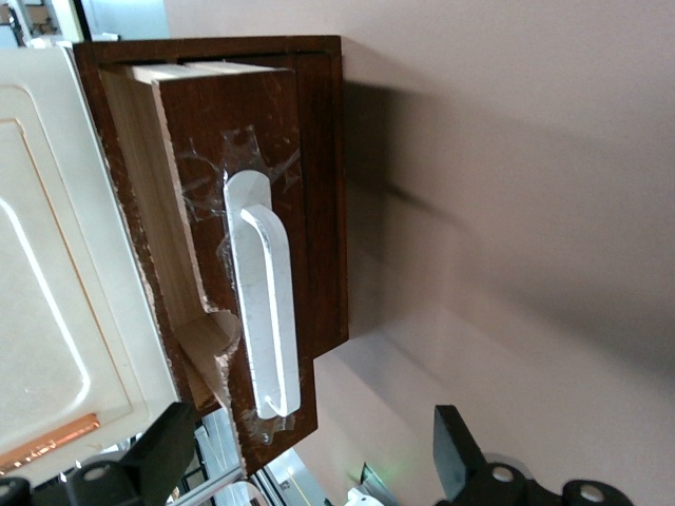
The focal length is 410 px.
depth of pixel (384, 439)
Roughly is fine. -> 0.55 m
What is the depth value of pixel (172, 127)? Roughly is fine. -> 0.21 m
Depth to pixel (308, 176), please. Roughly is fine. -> 0.41 m
